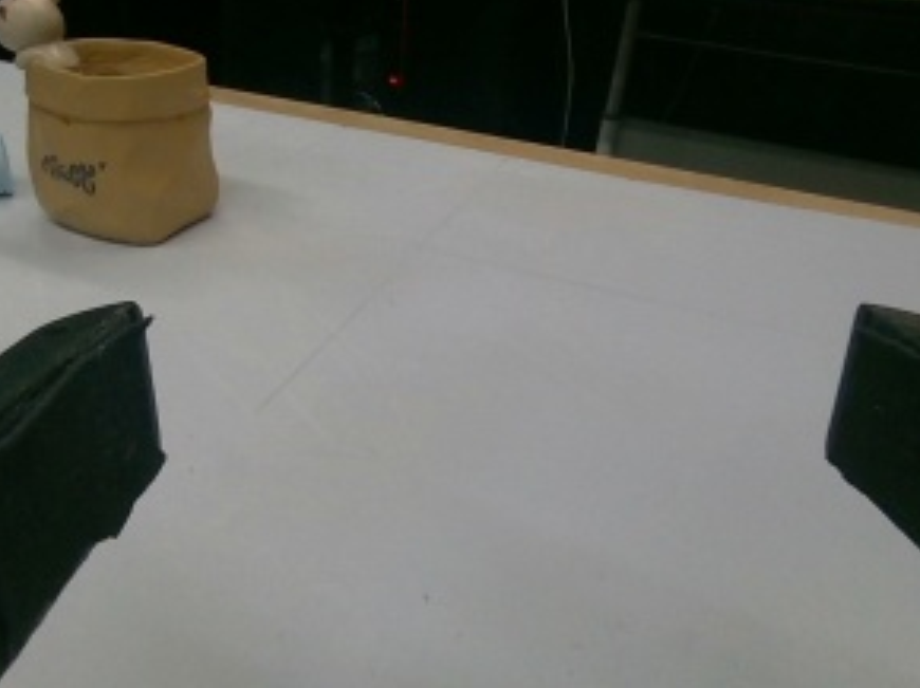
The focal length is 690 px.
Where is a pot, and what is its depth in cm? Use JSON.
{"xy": [122, 134], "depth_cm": 28.9}
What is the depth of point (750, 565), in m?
0.182
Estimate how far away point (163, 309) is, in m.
0.273
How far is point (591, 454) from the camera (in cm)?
21.5
